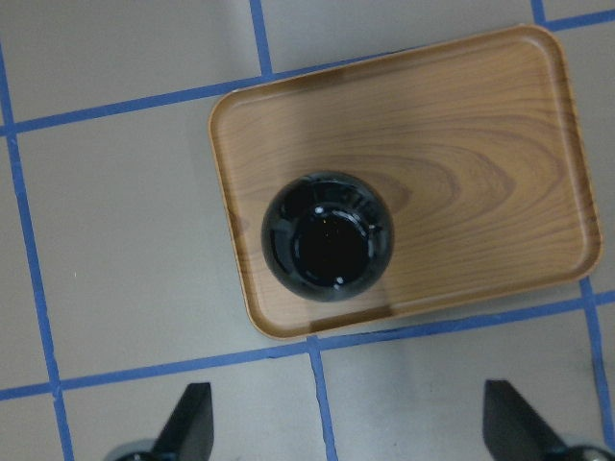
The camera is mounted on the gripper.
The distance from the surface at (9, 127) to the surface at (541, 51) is 48 cm.
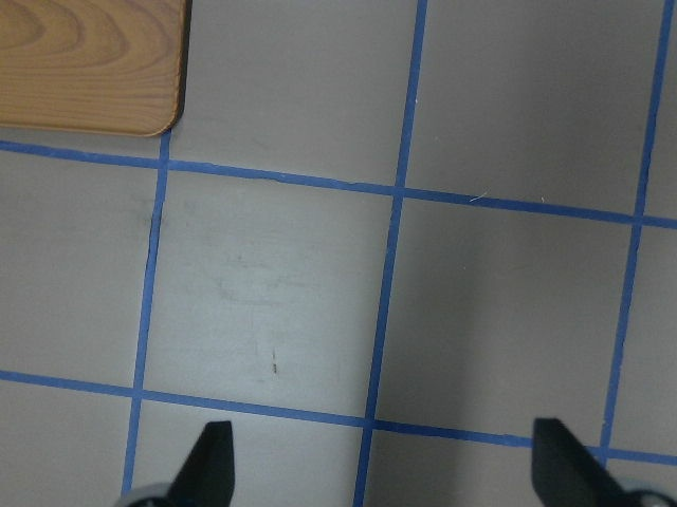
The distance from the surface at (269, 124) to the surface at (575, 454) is 44 cm.
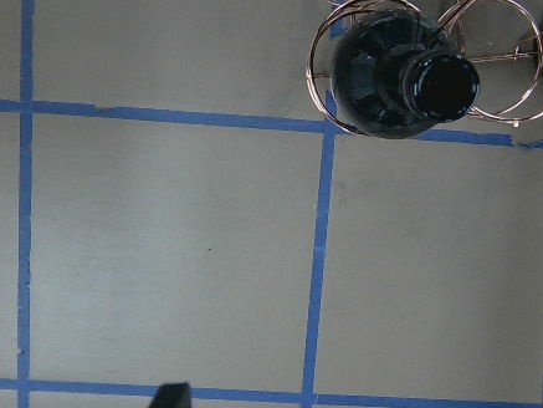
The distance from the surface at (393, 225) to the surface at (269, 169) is 12 cm.
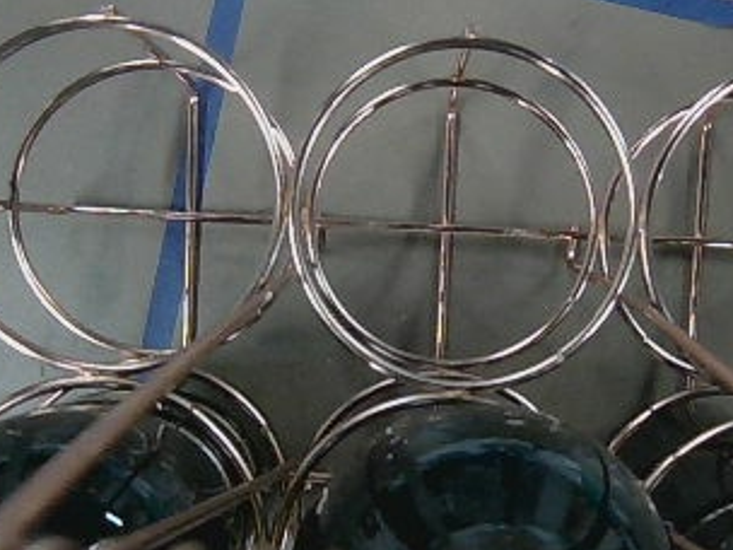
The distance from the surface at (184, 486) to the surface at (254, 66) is 18 cm.
